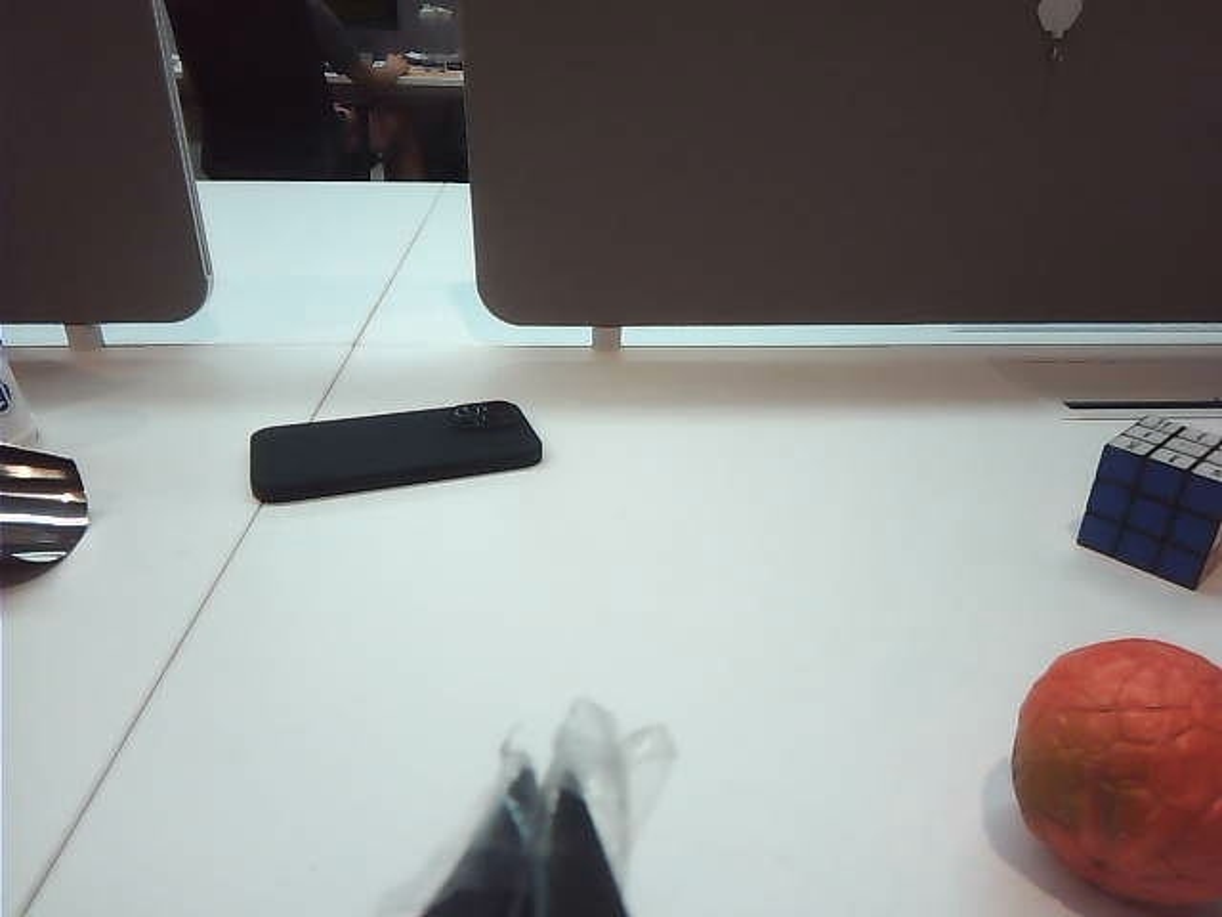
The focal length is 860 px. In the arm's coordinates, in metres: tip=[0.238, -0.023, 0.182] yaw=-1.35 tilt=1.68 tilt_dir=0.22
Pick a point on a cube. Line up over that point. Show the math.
Cube: pixel (1156, 497)
Going straight down, the gripper lands: below the picture
Error right in the picture ~ 0.261 m
Error up in the picture ~ 0.307 m
Picture right, in the arm's axes = (cos(yaw), sin(yaw)) = (cos(-1.35), sin(-1.35)) = (0.219, -0.976)
Picture up, in the arm's axes = (-sin(yaw), cos(yaw)) = (0.976, 0.219)
Move = error right * picture right + error up * picture up = 0.261 * (0.219, -0.976) + 0.307 * (0.976, 0.219) = (0.357, -0.188) m
New position = tip + move = (0.238, -0.023) + (0.357, -0.188) = (0.595, -0.211) m
Length of the move = sqrt(0.357**2 + (-0.188)**2) = 0.403 m
Lined up before moving (within 0.02 m)? 0.403 >= 0.02, so no
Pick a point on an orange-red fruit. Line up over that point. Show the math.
Orange-red fruit: pixel (1125, 770)
Going straight down, the gripper lands: below the picture
Error right in the picture ~ 0.145 m
Error up in the picture ~ 0.115 m
Picture right, in the arm's axes = (cos(yaw), sin(yaw)) = (cos(-1.35), sin(-1.35)) = (0.219, -0.976)
Picture up, in the arm's axes = (-sin(yaw), cos(yaw)) = (0.976, 0.219)
Move = error right * picture right + error up * picture up = 0.145 * (0.219, -0.976) + 0.115 * (0.976, 0.219) = (0.144, -0.116) m
New position = tip + move = (0.238, -0.023) + (0.144, -0.116) = (0.382, -0.139) m
Length of the move = sqrt(0.144**2 + (-0.116)**2) = 0.185 m
Lined up before moving (within 0.02 m)? 0.185 >= 0.02, so no
